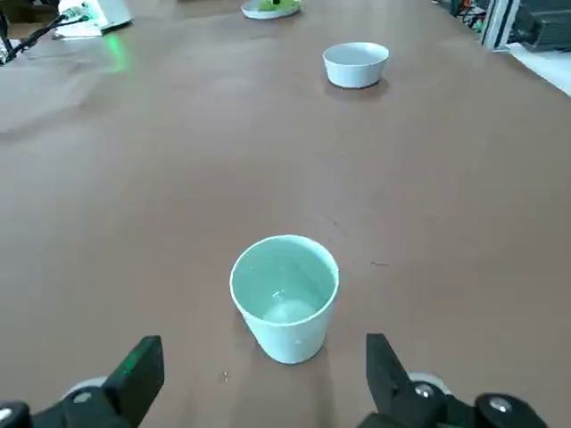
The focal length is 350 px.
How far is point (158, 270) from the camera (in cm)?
35.9
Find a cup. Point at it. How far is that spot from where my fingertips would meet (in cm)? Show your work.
Where the fingertips would meet: at (267, 336), depth ≈ 15.6 cm
Cup: at (284, 278), depth ≈ 29.9 cm
Ahead = object depth − fingertip depth = 29.9 − 15.6 = 14.3 cm
Right of the fingertips ≈ 0.6 cm
Down from the fingertips ≈ 0.0 cm
Distance = √(ahead² + right² + down²) = √(14.3² + 0.6² + 0.0²) = 14.3 cm
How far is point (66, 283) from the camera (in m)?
0.36
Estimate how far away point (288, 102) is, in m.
0.61
